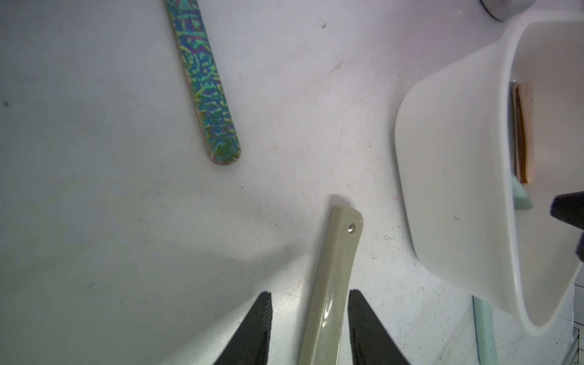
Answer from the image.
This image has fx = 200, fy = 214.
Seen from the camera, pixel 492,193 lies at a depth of 3.5 in.
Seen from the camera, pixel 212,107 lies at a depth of 3.3 in.
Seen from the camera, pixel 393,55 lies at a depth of 5.6 in.
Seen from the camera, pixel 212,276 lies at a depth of 3.6 in.
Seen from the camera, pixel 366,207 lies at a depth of 5.3 in.
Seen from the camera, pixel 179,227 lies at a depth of 3.4 in.
